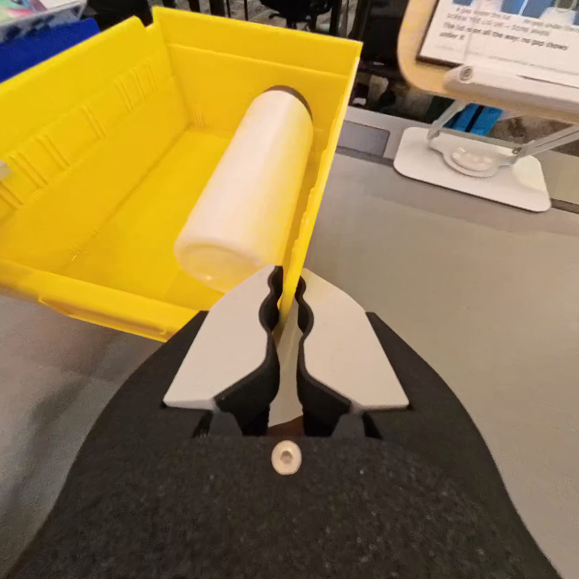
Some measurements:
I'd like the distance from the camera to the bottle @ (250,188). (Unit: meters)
0.161 meters
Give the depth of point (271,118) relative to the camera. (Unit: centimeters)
19.9 centimeters
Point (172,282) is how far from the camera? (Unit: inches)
8.2 inches
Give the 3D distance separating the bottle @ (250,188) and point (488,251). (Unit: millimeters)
307 millimeters
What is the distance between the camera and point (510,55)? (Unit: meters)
0.241 meters
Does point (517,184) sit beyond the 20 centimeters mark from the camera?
Yes
